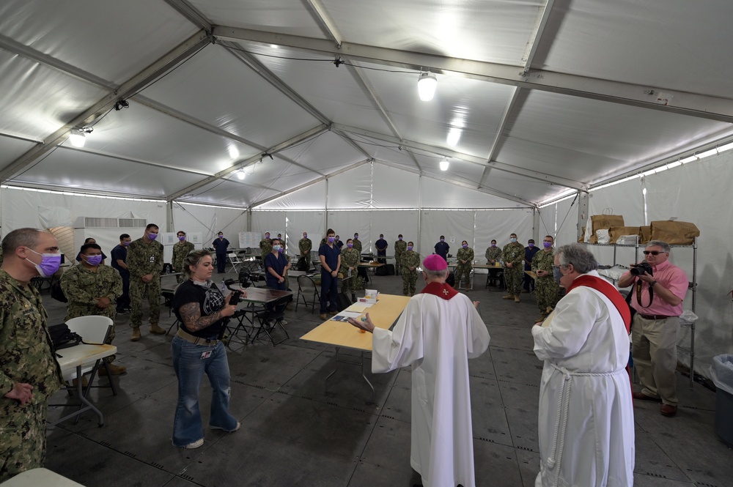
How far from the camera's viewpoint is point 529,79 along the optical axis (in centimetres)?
318

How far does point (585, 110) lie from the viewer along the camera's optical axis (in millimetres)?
3520

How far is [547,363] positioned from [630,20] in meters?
2.48

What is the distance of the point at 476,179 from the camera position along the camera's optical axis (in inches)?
441

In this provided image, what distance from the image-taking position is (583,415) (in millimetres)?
1886

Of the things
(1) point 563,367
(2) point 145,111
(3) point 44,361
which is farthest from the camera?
(2) point 145,111

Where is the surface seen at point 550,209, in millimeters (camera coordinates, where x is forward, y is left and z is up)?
(10227, -6241, 1171)

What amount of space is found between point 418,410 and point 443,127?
5.36 meters

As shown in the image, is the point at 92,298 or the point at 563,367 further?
the point at 92,298

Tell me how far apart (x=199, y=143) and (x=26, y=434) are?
334 inches

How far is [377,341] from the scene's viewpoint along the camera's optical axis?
212cm

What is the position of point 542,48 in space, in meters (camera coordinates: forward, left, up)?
(2.79, -1.64, 1.81)

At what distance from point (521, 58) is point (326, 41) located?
8.86 ft

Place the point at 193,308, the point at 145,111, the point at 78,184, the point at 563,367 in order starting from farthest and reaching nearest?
the point at 78,184 → the point at 145,111 → the point at 193,308 → the point at 563,367

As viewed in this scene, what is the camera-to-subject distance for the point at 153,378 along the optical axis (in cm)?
386

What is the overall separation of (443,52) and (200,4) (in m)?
3.42

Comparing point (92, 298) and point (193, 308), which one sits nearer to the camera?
point (193, 308)

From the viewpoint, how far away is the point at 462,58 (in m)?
3.54

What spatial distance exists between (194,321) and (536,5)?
357 cm

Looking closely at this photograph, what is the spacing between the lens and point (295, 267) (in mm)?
13492

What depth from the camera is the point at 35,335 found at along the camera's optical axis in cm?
156

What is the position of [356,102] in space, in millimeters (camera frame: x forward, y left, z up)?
(6695, 220, 3132)

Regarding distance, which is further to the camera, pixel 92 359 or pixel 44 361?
pixel 92 359
